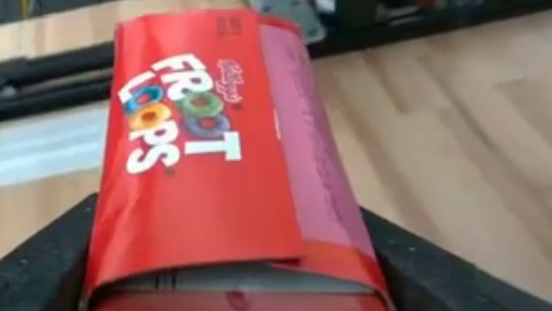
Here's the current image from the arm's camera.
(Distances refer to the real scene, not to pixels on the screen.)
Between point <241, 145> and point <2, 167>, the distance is twenty-three centimetres.
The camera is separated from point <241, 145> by nine centimetres.
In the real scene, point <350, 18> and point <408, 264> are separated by fifty centimetres, point to point.
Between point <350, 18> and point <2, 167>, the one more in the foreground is point <2, 167>.
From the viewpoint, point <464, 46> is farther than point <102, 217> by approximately forty-nine centimetres.
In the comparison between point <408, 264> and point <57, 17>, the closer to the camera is point <408, 264>.
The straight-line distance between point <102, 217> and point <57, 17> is sixty-two centimetres.
